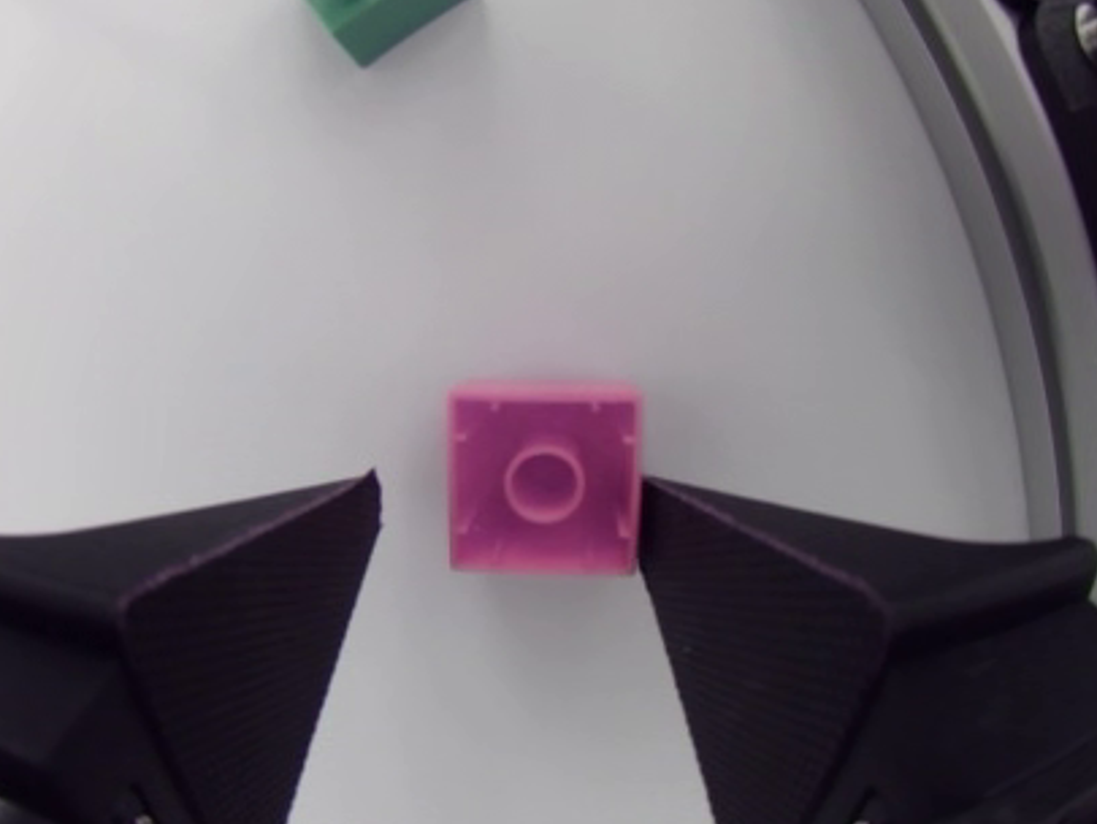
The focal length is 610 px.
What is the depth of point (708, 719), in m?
0.070
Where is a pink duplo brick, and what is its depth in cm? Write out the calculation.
Location: (543, 432)
Edge pixels: (450, 478), (637, 478)
Span in the image = 637 - 450 = 187 px
Real span: about 3.0 cm
Depth = focal length * real span / span in the image = 610 * 3.0 / 187 = 9.8 cm
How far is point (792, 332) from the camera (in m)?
0.113
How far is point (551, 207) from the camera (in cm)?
11.7
